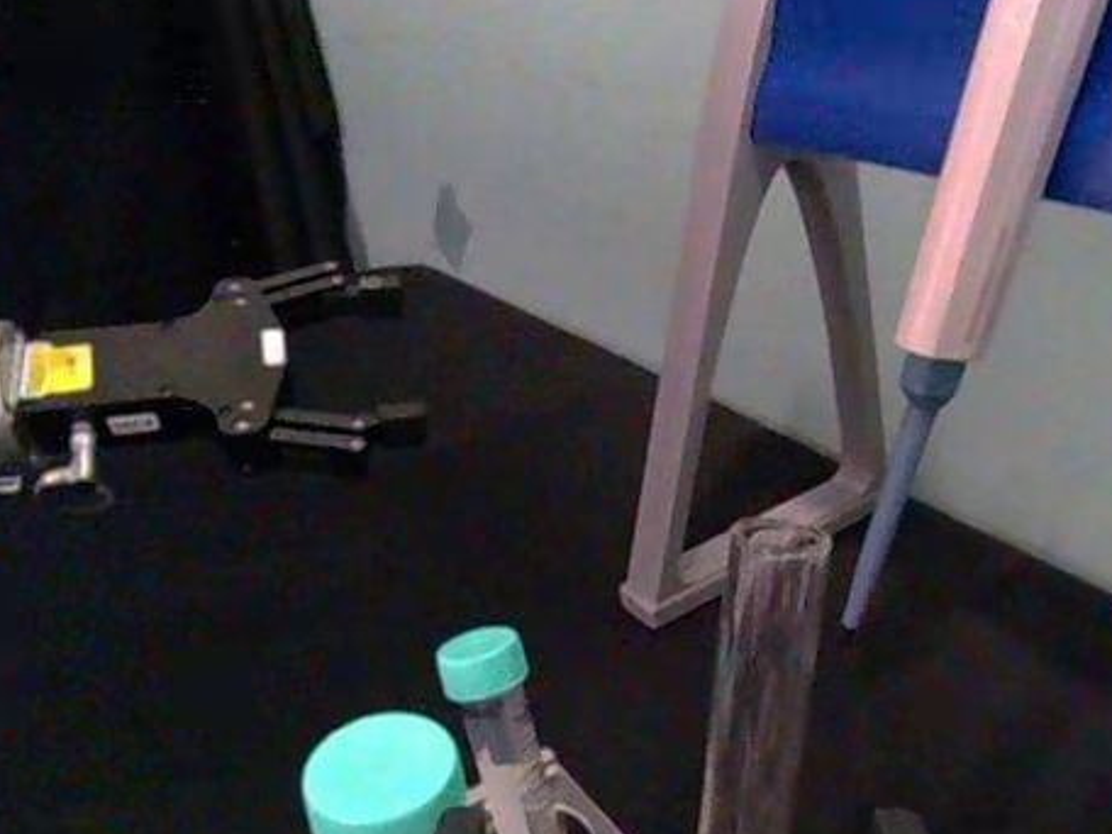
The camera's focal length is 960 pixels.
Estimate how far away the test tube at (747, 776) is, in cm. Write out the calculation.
Physical span: about 1.8 cm
Endpoints: (705, 771), (797, 783)
Span in the image = sqrt((797 - 705)^2 + (783 - 771)^2) = 93 px
Distance from the camera = focal length * physical span / span in the image = 960 * 1.8 / 93 = 18.6 cm
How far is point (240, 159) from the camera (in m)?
0.912
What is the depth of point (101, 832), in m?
0.348
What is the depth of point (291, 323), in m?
0.409
